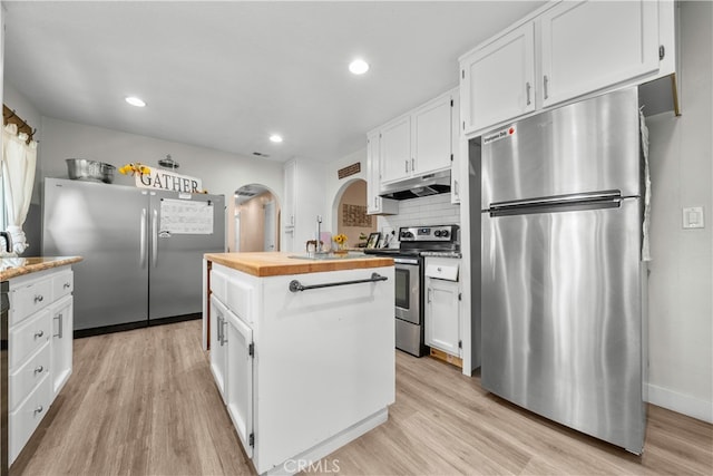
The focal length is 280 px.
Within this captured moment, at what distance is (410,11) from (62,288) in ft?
9.27

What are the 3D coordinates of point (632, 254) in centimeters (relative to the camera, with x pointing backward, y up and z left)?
(-128, -8, -128)

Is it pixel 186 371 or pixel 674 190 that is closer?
pixel 674 190

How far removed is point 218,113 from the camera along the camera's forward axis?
3.19 m

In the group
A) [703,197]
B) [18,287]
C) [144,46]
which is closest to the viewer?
[18,287]

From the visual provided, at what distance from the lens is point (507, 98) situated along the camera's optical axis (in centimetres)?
189

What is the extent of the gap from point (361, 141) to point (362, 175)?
20.6 inches

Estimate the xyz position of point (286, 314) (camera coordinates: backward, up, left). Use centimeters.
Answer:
(-116, -32, 29)

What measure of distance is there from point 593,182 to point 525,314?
2.61ft

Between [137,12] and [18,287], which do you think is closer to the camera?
[18,287]

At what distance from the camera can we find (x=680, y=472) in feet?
4.00

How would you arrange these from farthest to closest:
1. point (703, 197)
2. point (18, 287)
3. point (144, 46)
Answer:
point (144, 46)
point (703, 197)
point (18, 287)

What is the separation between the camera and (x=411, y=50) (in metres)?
2.15

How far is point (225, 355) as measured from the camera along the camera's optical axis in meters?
1.51

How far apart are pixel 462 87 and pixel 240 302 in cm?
220

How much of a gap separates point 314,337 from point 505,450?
1.11 metres

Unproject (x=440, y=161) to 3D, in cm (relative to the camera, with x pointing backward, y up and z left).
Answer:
(-277, 77, -84)

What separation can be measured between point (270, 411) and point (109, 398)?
4.84 ft

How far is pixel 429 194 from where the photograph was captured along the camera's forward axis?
336 centimetres

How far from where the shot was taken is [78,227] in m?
3.00

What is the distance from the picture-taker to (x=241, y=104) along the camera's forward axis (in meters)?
2.99

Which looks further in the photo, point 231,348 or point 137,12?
point 137,12

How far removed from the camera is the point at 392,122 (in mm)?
3355
